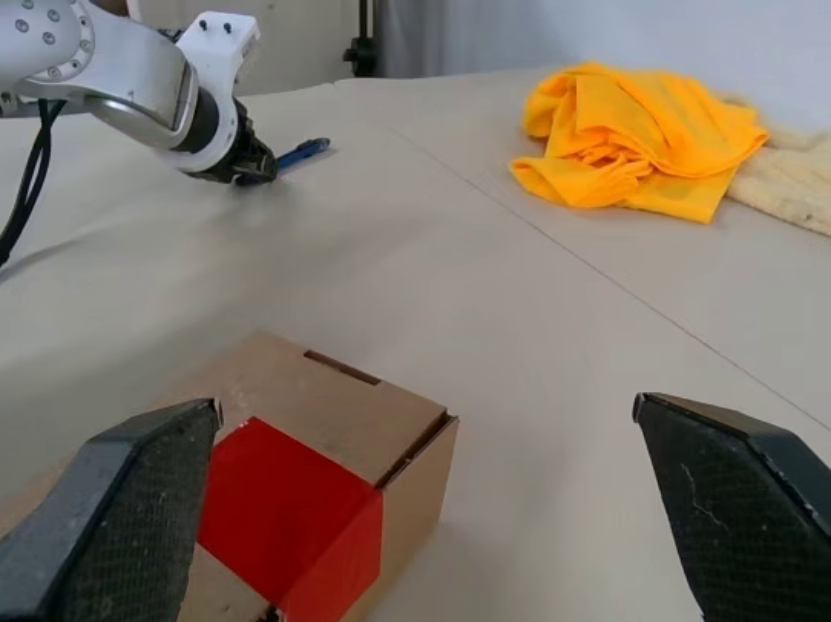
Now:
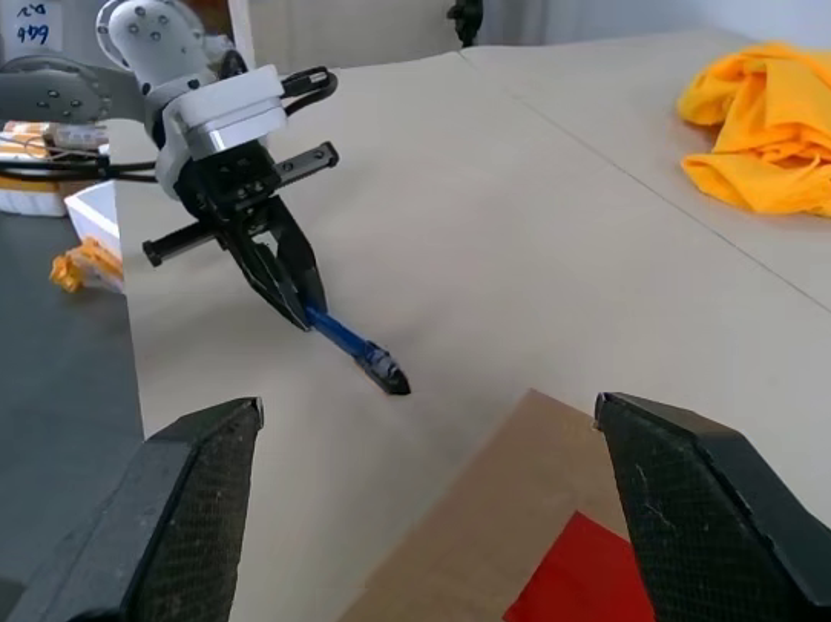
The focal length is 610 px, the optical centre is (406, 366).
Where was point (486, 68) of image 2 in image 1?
[354, 96]
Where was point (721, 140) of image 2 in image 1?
[549, 147]
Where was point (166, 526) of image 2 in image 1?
on the gripper
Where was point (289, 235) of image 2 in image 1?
moved
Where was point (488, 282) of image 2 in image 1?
[304, 271]
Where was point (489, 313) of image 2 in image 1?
[297, 296]
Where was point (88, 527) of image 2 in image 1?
on the gripper
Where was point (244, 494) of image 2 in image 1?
on the gripper
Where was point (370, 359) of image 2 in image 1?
moved
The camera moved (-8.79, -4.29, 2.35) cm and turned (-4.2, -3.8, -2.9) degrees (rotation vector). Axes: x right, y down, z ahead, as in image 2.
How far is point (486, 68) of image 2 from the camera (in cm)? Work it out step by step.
In image 1: (354, 96)
Lens distortion: small
Corrected for the turn = (354, 96) rotated by (4.2, 3.8, 2.9) degrees = (409, 40)
Shift in x = 409 - 486 = -77 px
Pixels from centre = 409 - 406 = 3 px
Depth = (focal length * move right - pixels from centre * move ahead) / shift = (610 * (-8.79) - 3 * 2.35) / (-77) = (-5361.9 - 7.05) / (-77) = -5368.95 / (-77) = 69.7 cm
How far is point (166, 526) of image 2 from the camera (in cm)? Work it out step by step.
In image 1: it moves with the camera, so can't triangulate
Estimated depth ≈ 6.3 cm
